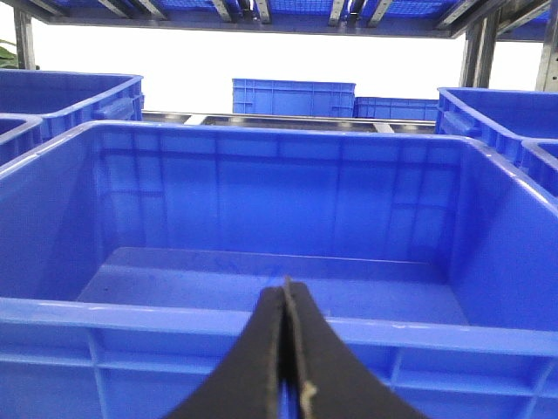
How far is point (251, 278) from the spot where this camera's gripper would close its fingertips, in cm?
38.2

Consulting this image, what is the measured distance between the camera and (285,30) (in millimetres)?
2032

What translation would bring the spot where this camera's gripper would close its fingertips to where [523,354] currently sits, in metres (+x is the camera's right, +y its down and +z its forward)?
(0.101, 0.033, 0.065)

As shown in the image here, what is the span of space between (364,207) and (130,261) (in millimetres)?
285

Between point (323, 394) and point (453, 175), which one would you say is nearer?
point (323, 394)

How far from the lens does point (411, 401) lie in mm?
206

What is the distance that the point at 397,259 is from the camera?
527mm

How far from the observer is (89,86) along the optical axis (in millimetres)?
793

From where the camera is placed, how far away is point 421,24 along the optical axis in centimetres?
201.9

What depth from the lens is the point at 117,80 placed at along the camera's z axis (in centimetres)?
78.4

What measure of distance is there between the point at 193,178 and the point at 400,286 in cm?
26.5

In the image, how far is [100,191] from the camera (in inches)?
19.33

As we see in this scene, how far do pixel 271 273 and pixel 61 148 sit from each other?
0.840 ft

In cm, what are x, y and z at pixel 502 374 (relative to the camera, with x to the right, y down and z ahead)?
(10.3, 8.0, 19.8)

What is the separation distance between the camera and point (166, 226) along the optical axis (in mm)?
525

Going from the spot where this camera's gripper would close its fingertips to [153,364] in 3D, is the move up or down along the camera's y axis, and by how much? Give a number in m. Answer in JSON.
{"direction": "down", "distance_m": 0.045}

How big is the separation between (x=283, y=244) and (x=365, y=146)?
0.15 metres

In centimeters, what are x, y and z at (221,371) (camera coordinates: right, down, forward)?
(-1.0, 3.0, 7.5)

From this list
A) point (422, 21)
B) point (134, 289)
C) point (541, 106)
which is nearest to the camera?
point (134, 289)

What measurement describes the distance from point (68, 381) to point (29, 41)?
7.229 feet

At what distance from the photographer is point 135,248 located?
538 millimetres

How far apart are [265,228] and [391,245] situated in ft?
0.51

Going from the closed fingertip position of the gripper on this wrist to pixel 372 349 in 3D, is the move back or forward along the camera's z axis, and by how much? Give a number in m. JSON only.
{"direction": "forward", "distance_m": 0.075}

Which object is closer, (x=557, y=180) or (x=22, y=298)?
(x=22, y=298)

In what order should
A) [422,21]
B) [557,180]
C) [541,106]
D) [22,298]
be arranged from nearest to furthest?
[22,298]
[557,180]
[541,106]
[422,21]

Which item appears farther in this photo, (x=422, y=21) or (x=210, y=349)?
(x=422, y=21)

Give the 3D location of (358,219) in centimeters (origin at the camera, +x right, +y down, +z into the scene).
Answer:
(9.7, 2.4, 50.8)
